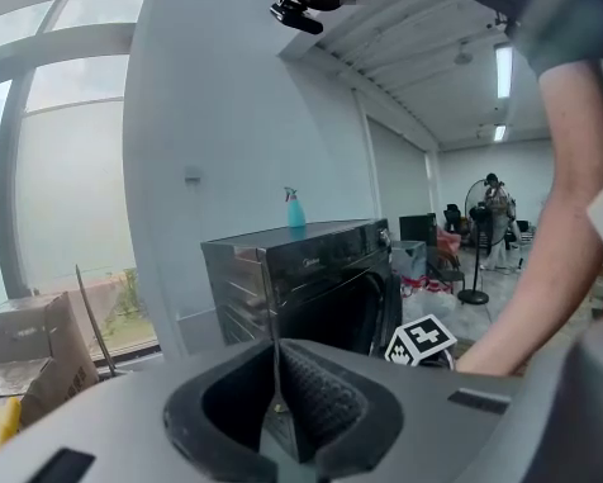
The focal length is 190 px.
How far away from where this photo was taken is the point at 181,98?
0.878m

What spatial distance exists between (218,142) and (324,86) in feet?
4.801

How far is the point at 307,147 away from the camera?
61.35 inches

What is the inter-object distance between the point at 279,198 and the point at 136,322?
1375mm

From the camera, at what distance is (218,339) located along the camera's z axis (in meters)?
0.867

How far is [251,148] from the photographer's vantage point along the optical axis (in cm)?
121.2

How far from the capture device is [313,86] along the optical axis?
161.9 centimetres

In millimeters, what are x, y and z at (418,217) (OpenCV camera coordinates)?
(1591, -323, 2431)

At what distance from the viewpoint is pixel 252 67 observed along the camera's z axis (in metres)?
1.181

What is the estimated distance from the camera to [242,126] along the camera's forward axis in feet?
3.805

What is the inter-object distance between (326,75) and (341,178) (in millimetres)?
1230

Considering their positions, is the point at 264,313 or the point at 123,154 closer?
the point at 264,313

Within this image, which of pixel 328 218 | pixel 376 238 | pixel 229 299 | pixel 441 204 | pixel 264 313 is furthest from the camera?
pixel 441 204

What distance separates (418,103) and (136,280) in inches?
179.48

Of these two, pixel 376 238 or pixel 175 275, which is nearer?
pixel 376 238

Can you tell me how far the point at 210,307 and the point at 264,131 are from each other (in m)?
1.277

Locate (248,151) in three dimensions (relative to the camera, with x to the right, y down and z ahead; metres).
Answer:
(-0.347, -0.620, 1.201)

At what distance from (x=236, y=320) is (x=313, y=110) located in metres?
1.849

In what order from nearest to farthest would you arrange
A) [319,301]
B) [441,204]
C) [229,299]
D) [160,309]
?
[319,301] < [229,299] < [160,309] < [441,204]

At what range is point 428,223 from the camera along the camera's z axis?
7.710ft

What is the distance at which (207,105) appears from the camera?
98.8 centimetres

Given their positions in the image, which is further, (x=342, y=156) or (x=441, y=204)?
(x=441, y=204)

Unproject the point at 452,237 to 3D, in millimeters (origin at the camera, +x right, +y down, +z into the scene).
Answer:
(2851, -74, 3188)
